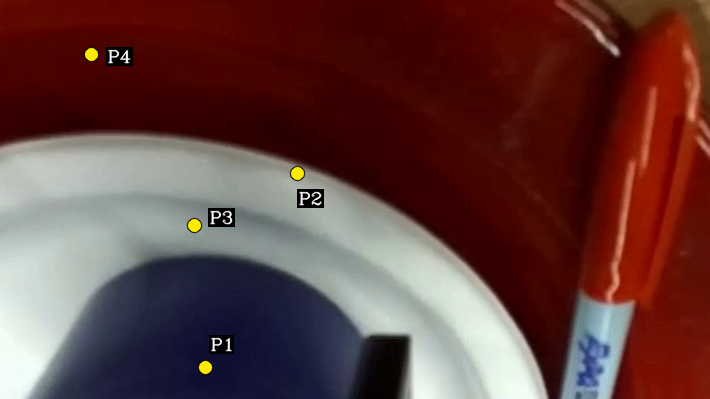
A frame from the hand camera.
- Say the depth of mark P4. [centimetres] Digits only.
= 16.9
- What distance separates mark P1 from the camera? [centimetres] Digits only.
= 16.7
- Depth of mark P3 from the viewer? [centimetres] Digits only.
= 18.9
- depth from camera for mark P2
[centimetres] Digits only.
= 17.3
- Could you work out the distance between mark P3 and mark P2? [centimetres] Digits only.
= 2.7
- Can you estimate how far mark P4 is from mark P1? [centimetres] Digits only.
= 5.4
